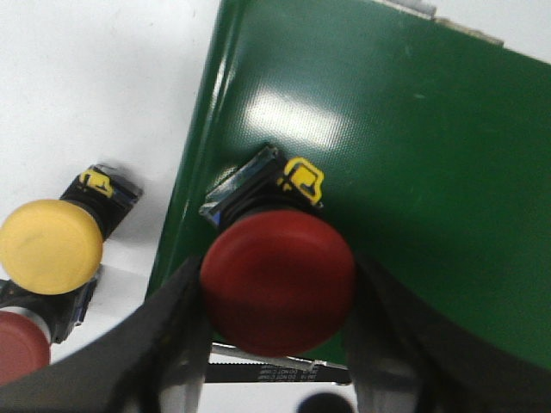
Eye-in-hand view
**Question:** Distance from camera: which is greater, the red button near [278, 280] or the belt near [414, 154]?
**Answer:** belt

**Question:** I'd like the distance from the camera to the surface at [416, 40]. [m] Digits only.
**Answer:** 0.164

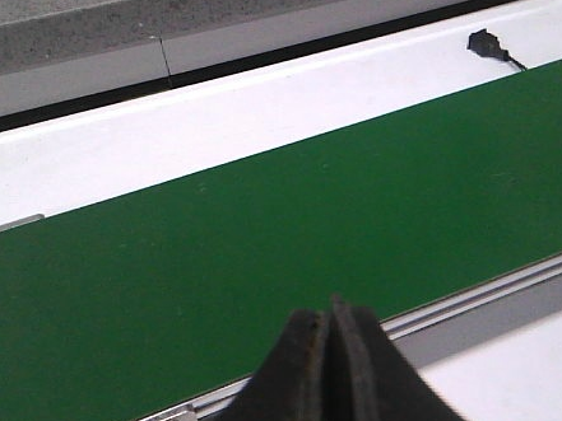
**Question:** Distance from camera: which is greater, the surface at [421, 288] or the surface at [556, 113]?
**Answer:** surface at [556, 113]

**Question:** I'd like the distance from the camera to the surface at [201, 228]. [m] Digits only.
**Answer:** 0.378

